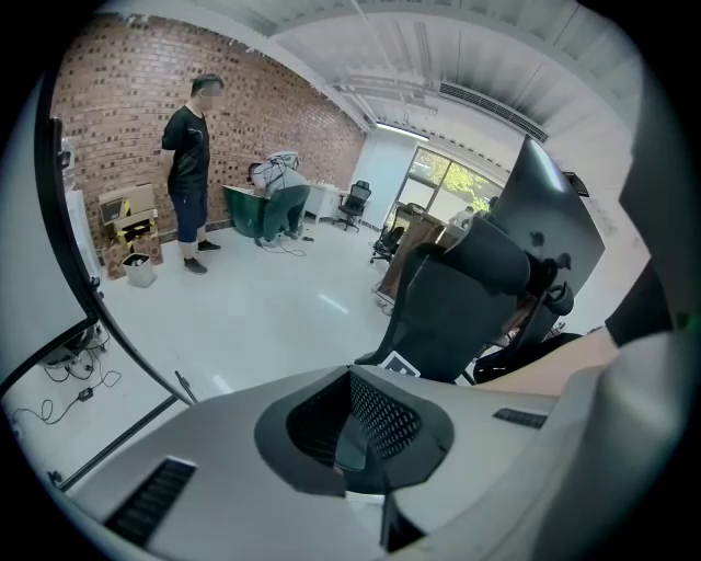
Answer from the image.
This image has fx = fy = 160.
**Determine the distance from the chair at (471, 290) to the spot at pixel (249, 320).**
136.9 centimetres

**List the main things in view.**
People, office chairs, cardboard boxes, cables, screen, windows

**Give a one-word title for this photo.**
Office

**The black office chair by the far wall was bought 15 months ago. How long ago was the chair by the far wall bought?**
15 months ago

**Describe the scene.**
A fisheye view shows a bright room with a white floor, a brick-patterned wall and large windows at the far end. One person stands near the wall while another bends over beside a green object. Black office chairs and a large dark screen are on the right, and part of a pale device fills the foreground.

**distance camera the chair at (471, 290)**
43.1 centimetres

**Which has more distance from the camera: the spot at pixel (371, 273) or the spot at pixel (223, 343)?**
the spot at pixel (371, 273)

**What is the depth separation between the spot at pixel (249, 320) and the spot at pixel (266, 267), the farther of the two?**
54.9 centimetres

